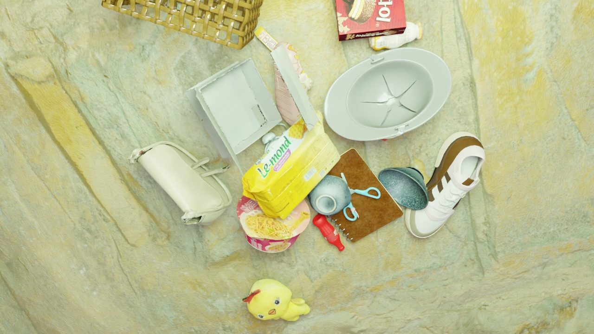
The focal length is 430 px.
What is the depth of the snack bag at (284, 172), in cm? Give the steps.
Edge pixels: (320, 112), (243, 195)
True span across the line of sight ≈ 25.3 cm
Span in the image = √((320 − 243)² + (195 − 112)²) = 113 px
Depth = focal length × true span ÷ span in the image = 430 × 25.3 ÷ 113 = 96.3 cm
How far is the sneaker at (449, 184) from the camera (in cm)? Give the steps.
Edge pixels: (474, 135), (417, 237)
True span across the line of sight ≈ 28.0 cm
Span in the image = √((474 − 417)² + (237 − 135)²) = 117 px
Depth = focal length × true span ÷ span in the image = 430 × 28.0 ÷ 117 = 102.9 cm
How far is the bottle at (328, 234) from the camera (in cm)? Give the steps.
Edge pixels: (315, 215), (343, 249)
True span across the line of sight ≈ 11.7 cm
Span in the image = √((343 − 315)² + (249 − 215)²) = 44 px
Depth = focal length × true span ÷ span in the image = 430 × 11.7 ÷ 44 = 114.3 cm
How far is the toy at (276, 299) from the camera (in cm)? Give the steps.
Edge pixels: (242, 300), (305, 301)
True span across the line of sight ≈ 17.3 cm
Span in the image = √((305 − 242)² + (301 − 300)²) = 63 px
Depth = focal length × true span ÷ span in the image = 430 × 17.3 ÷ 63 = 118.1 cm
